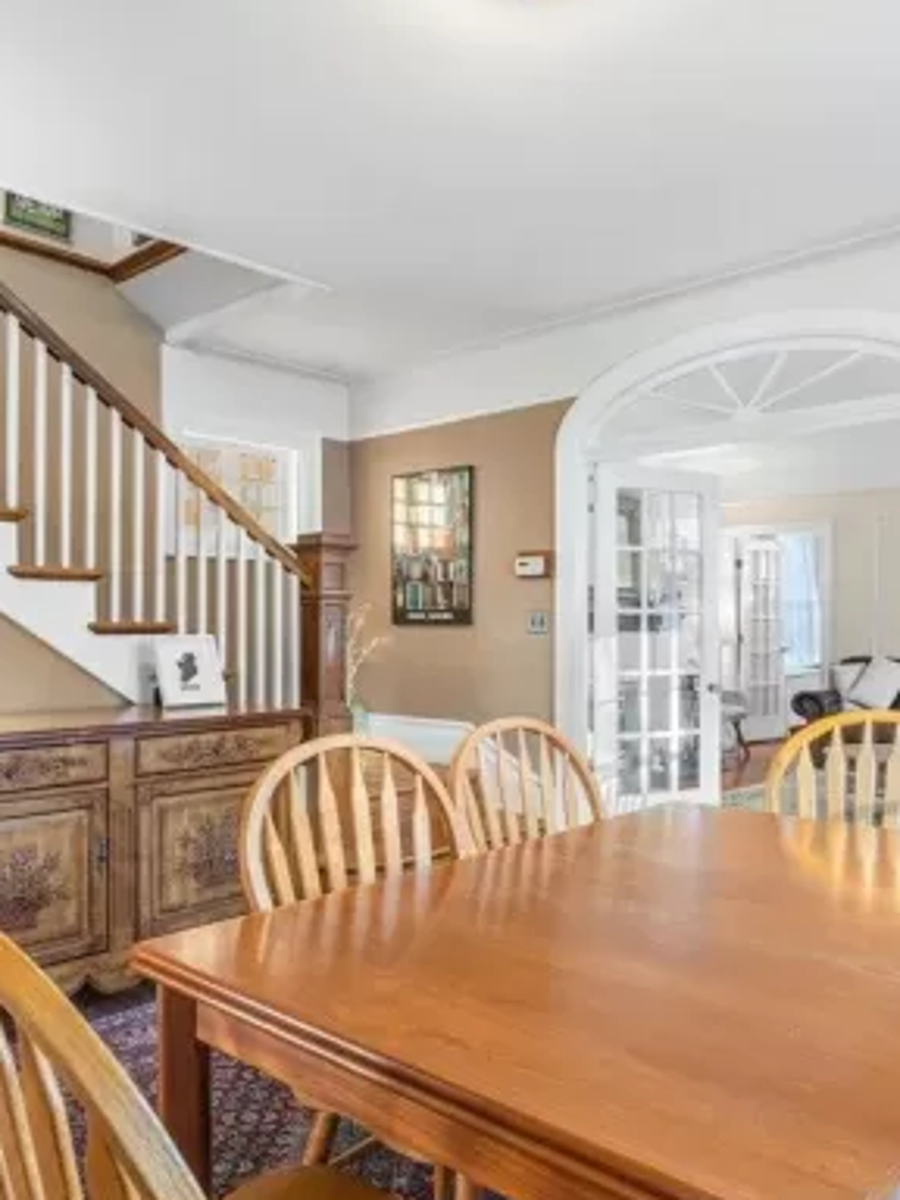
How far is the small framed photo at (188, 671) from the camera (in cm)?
356.8
